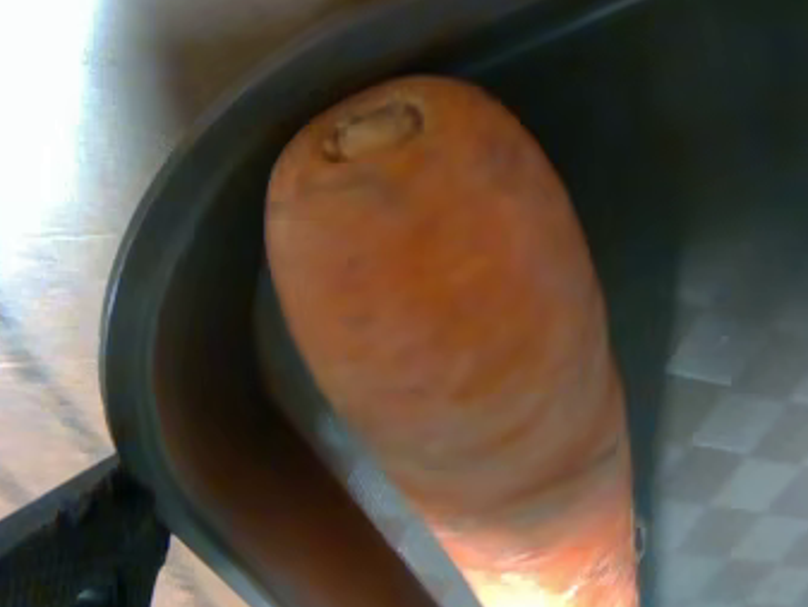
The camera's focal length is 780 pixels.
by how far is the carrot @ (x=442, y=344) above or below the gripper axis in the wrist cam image up 2.7 cm
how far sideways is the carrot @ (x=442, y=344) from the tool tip left 0.5 cm
